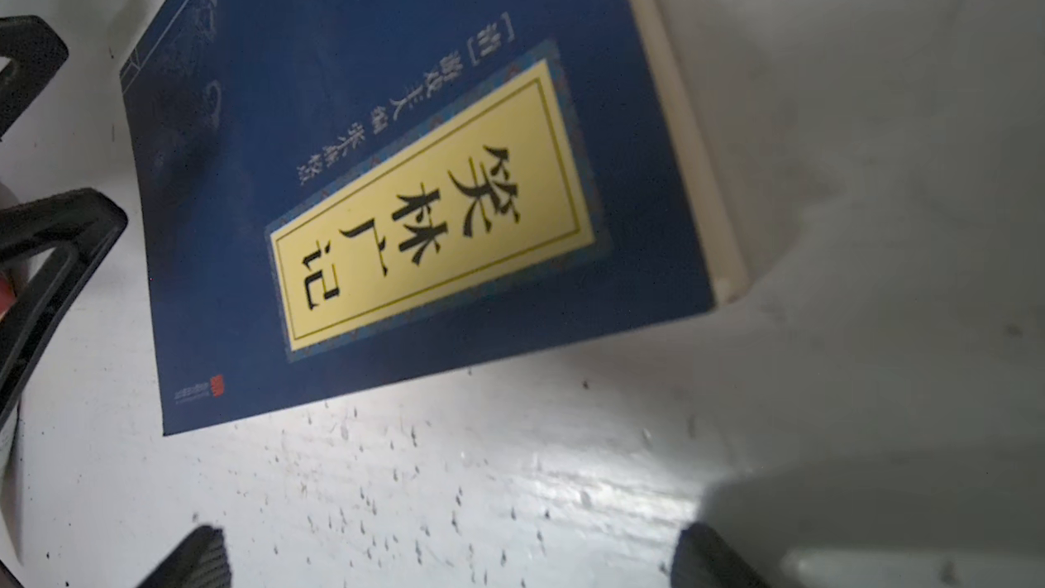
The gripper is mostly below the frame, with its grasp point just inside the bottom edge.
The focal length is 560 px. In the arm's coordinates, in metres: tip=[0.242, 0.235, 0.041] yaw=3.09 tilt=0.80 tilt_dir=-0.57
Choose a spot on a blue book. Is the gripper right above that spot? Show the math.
Blue book: at (430, 188)
Where the gripper would land: (548, 483)
Gap right in the image ≈ -0.019 m
Gap up in the image ≈ 0.058 m
Image right, in the arm's axes = (cos(yaw), sin(yaw)) = (cos(3.09), sin(3.09)) = (-0.999, 0.052)
Image up, in the arm's axes = (-sin(yaw), cos(yaw)) = (-0.052, -0.999)
Move = gap right · image right + gap up · image up = -0.019 · (-0.999, 0.052) + 0.058 · (-0.052, -0.999) = (0.016, -0.059) m
New position = tip + move = (0.242, 0.235) + (0.016, -0.059) = (0.258, 0.176) m
Distance to move = √(0.016² + (-0.059)²) = 0.061 m
Lined up (within 0.02 m)? 0.061 ≥ 0.02, so no
